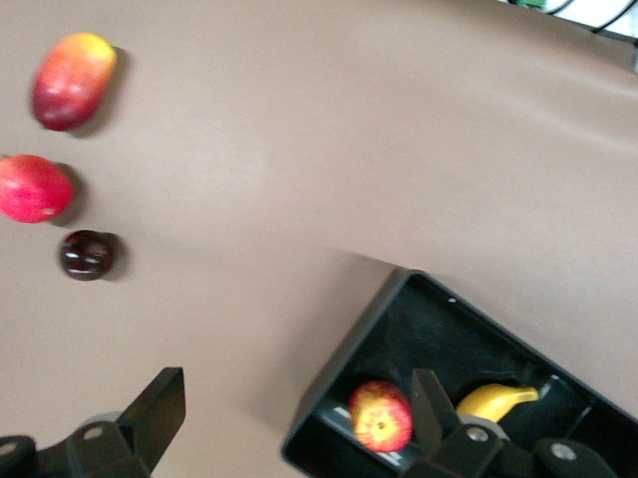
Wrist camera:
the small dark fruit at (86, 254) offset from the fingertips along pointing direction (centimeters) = 27.9
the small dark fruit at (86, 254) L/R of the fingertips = left
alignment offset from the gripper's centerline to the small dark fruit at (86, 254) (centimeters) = left by 26.1; up by 2.5
